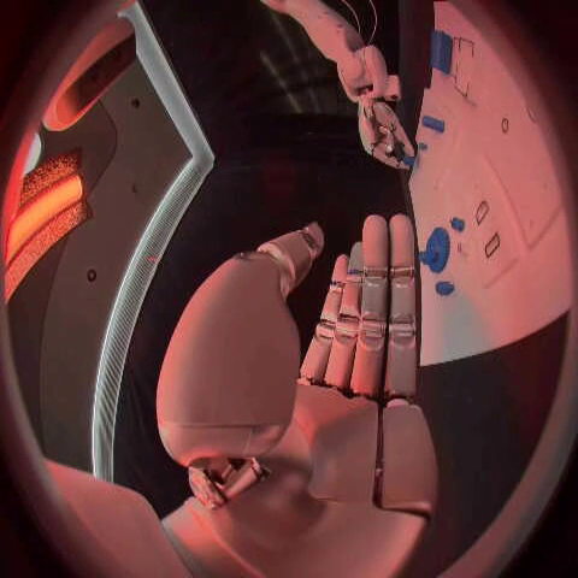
Q1. Guess how far the surface at x=260, y=161 is from the lens. Round it. Spell it out.
A1. one hundred twenty centimetres

Q2. Can you tell how far the surface at x=189, y=237 is from the camera? Round it. Spell it out.
A2. one hundred nine centimetres

Q3. What's the camera depth reading for the surface at x=155, y=282? Round it. Spell it out.
A3. one hundred one centimetres

Q4. Estimate depth: the surface at x=313, y=124. Round it. Spell it out.
A4. one hundred eight centimetres

Q5. Depth estimate for the surface at x=205, y=219, please. Round it. Spell it out.
A5. one hundred twelve centimetres

Q6. What distance separates the surface at x=154, y=184 from the camera? Round it. Spell it out.
A6. one hundred seven centimetres

Q7. So how far away from us is the surface at x=220, y=201 in this picture? Round it. Spell it out.
A7. one hundred fifteen centimetres

